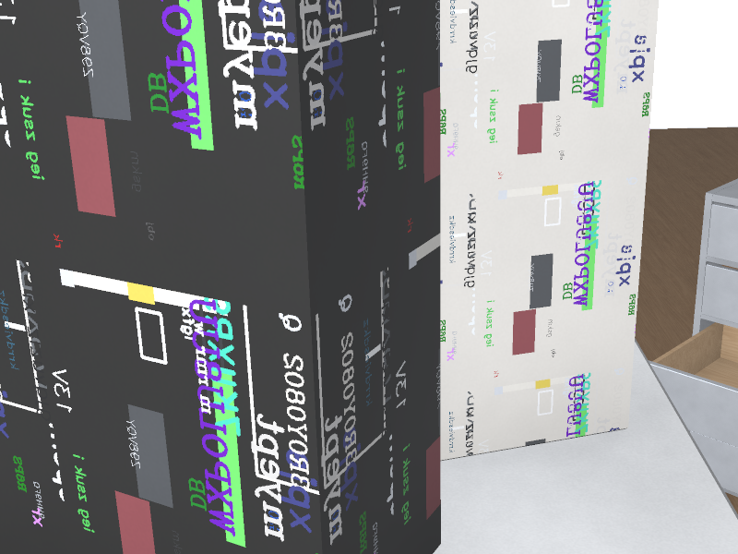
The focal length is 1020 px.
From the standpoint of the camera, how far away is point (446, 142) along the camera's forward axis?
0.270 m

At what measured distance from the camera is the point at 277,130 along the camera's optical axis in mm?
179

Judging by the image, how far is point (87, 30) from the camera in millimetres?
193

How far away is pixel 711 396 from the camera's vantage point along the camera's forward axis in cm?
162.8

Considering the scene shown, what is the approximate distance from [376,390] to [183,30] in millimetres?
84

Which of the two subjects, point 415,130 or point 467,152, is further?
point 467,152

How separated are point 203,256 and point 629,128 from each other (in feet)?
0.463

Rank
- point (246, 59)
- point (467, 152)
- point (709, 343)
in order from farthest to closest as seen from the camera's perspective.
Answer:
point (709, 343)
point (467, 152)
point (246, 59)

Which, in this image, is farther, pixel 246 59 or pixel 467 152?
pixel 467 152

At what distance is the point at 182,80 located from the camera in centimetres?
18.6

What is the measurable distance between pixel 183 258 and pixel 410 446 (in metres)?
0.074

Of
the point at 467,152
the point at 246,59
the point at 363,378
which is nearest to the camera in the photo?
the point at 246,59

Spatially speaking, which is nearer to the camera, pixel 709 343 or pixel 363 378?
pixel 363 378

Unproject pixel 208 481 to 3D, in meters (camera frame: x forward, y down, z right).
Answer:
(0.216, 0.044, -0.034)

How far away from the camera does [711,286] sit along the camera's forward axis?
181.8 cm

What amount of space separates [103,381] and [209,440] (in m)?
0.029

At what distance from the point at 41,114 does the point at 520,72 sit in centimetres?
12.6

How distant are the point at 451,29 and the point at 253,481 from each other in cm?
12.5

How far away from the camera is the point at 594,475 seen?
0.294 metres

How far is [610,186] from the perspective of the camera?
0.288m

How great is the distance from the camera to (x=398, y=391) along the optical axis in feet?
0.746

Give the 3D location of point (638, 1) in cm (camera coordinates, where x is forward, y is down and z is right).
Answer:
(27.2, -7.4, 7.2)

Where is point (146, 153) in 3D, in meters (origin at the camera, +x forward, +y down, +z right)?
(0.195, -0.024, -0.043)
